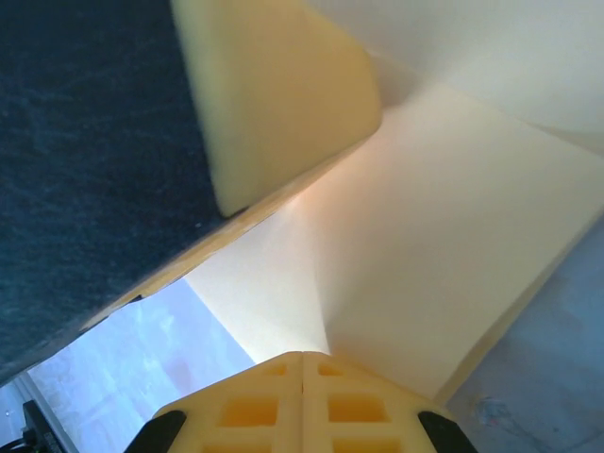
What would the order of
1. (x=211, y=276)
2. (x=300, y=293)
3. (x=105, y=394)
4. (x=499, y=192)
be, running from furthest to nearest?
(x=105, y=394), (x=211, y=276), (x=300, y=293), (x=499, y=192)

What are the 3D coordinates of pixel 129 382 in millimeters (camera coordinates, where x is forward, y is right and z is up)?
(202, -95, -84)

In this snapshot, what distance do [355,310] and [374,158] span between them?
3.7 centimetres

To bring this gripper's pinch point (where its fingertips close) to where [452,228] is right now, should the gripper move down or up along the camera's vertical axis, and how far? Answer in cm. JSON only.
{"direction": "up", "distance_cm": 3.6}

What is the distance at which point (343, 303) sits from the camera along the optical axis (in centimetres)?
9.3

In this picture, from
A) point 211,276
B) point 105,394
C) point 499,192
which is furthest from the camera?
point 105,394

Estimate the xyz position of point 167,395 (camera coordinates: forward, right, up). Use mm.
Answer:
(173, -63, -78)

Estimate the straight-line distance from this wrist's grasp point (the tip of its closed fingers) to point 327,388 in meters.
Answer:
0.02

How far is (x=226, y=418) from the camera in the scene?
6.9cm

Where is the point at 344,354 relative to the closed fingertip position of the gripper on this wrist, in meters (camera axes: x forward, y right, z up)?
(0.002, 0.010, 0.003)

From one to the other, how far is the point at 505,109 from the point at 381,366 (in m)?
0.06

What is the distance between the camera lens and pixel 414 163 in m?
0.07

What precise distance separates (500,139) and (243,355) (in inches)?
3.97

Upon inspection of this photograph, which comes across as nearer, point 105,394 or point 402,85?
point 402,85

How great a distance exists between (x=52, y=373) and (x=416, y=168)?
0.38 meters

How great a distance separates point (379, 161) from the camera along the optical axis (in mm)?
80

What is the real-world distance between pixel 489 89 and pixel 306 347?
3.05 inches

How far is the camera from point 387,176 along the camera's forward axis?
7.9 cm

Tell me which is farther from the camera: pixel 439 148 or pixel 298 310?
pixel 298 310

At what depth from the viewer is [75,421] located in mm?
300

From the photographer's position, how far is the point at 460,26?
0.07 m

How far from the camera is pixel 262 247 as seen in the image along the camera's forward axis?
110mm

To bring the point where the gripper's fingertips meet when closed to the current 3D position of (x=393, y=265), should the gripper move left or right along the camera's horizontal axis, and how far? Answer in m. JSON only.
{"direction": "right", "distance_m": 0.019}

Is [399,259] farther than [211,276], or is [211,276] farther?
[211,276]

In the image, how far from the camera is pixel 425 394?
80 millimetres

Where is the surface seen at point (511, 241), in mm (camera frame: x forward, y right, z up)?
(65, 37, -2)
